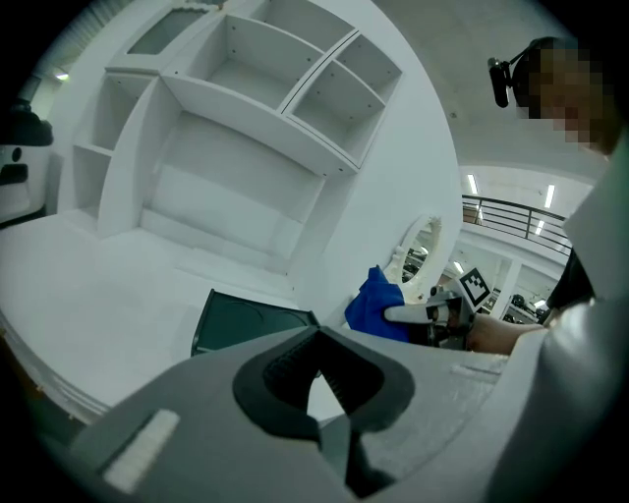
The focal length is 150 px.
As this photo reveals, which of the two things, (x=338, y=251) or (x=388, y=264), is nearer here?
(x=338, y=251)

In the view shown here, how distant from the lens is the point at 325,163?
1.584ft

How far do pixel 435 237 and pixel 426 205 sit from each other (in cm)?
33.5

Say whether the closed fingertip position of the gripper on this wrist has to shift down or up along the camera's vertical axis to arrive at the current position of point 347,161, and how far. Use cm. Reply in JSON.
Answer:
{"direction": "up", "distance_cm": 33.9}

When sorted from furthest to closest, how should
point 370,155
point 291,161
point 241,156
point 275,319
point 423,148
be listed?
1. point 423,148
2. point 291,161
3. point 241,156
4. point 370,155
5. point 275,319

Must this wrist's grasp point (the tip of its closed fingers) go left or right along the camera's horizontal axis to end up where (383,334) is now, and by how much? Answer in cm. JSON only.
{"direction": "right", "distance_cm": 10.0}

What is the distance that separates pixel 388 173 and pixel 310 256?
708 mm

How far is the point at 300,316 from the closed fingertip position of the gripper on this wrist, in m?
0.260

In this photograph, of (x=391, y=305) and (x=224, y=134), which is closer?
(x=391, y=305)

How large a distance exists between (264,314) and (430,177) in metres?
1.390

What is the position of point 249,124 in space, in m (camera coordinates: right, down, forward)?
(-0.227, -0.432, 0.380)

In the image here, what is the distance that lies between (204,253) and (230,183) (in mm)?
303

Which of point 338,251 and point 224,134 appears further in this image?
point 338,251

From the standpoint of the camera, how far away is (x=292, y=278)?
1.991ft

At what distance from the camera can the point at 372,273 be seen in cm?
25.4

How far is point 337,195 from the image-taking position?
1.685 ft

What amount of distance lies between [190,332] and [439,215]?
157.1cm

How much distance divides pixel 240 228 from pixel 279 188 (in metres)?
0.244

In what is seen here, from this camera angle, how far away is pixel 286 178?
600 mm

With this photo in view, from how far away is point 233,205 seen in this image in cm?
55.5

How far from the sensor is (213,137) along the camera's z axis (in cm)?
43.1

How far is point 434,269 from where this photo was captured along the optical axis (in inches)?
50.14

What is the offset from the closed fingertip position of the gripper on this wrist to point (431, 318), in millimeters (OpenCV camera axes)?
(167, 48, 71)

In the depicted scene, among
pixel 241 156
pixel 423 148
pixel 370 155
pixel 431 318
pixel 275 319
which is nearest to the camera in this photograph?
pixel 431 318

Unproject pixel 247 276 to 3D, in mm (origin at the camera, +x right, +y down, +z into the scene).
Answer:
(-260, 91, 521)

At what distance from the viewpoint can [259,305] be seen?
0.309m

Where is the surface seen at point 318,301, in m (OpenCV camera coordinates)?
(0.014, 0.301, 0.886)
